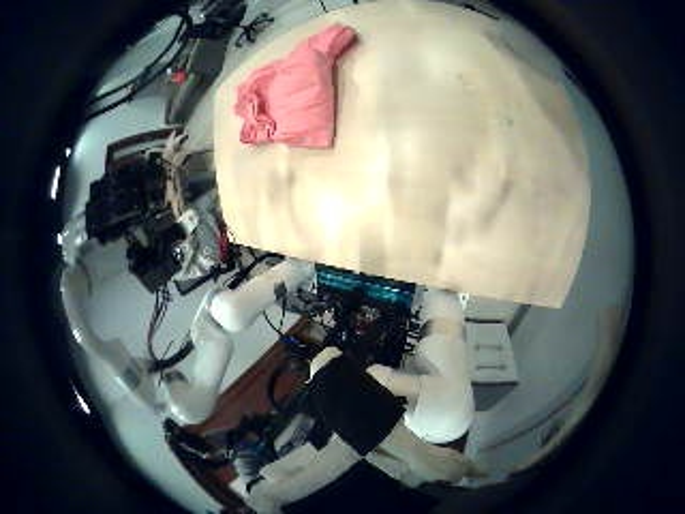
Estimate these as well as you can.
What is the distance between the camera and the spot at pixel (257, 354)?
1.356 m

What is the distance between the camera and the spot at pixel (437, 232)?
0.279 m

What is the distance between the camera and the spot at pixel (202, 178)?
1.025 m

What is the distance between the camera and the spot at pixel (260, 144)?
0.395 m

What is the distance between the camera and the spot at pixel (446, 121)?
0.191 m

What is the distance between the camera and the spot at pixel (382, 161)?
0.280 m

